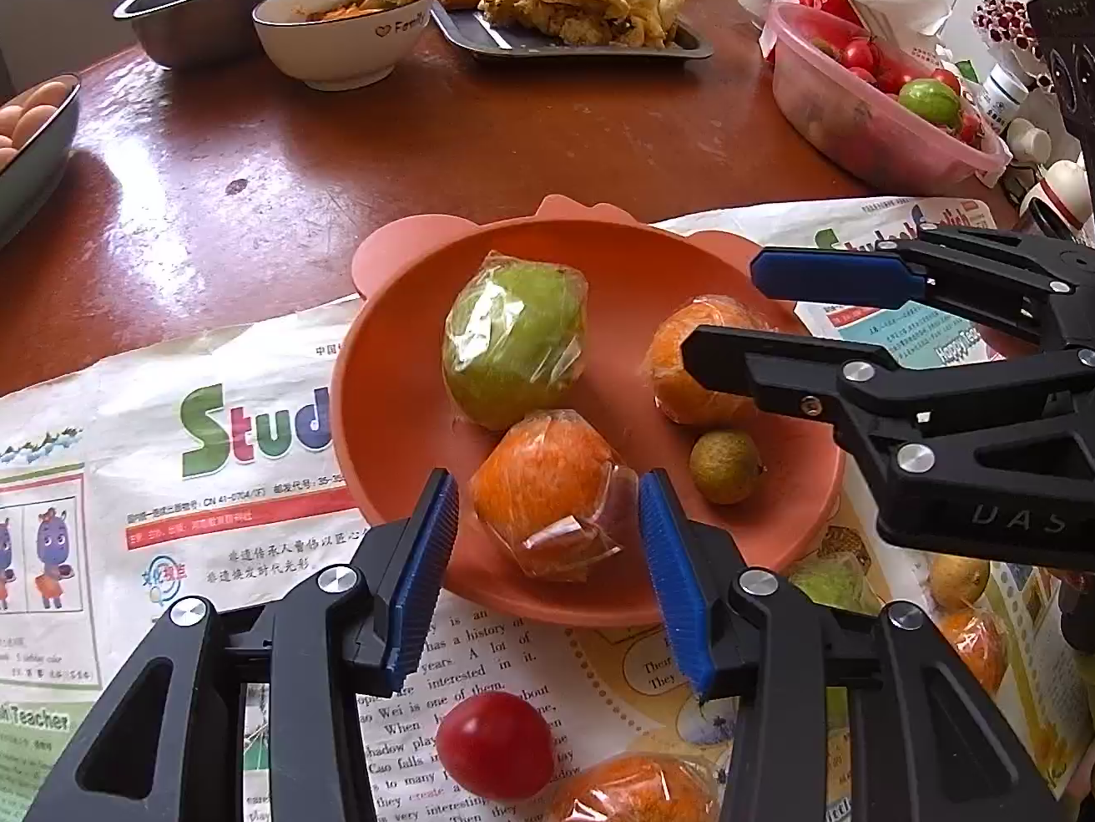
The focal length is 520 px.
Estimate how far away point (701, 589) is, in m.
0.076
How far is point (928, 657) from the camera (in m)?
0.052
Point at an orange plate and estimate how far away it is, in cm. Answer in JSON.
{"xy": [395, 418], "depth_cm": 14.2}
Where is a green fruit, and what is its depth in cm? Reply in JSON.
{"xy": [515, 323], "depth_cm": 13.2}
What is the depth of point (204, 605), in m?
0.064
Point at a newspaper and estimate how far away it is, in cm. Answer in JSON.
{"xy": [219, 440], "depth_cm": 13.9}
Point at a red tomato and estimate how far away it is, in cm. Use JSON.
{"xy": [492, 742], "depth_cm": 9.3}
